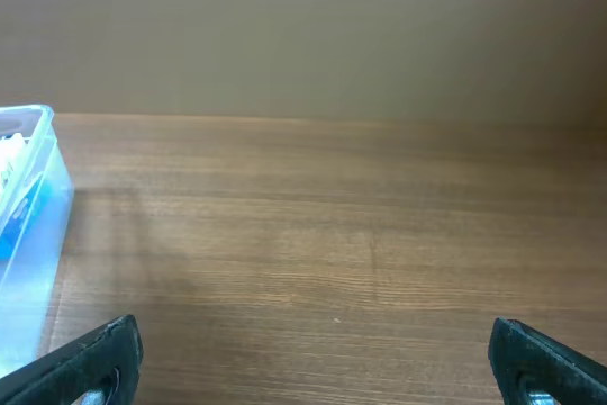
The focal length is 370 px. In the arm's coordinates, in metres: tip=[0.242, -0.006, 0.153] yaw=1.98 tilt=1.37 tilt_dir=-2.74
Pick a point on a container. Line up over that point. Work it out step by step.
Container: pixel (17, 243)
Where the gripper would land: below the picture
Gap right in the picture ≈ -0.214 m
Gap up in the picture ≈ 0.132 m
Picture right, in the arm's axes = (cos(yaw), sin(yaw)) = (cos(1.98), sin(1.98)) = (-0.398, 0.917)
Picture up, in the arm's axes = (-sin(yaw), cos(yaw)) = (-0.917, -0.398)
Move = gap right · picture right + gap up · picture up = -0.214 · (-0.398, 0.917) + 0.132 · (-0.917, -0.398) = (-0.036, -0.249) m
Goal = tip + move = (0.242, -0.006) + (-0.036, -0.249) = (0.206, -0.255) m
Distance to move = √((-0.036)² + (-0.249)²) = 0.252 m
Lined up to begin with (within 0.02 m)? 0.252 ≥ 0.02, so no
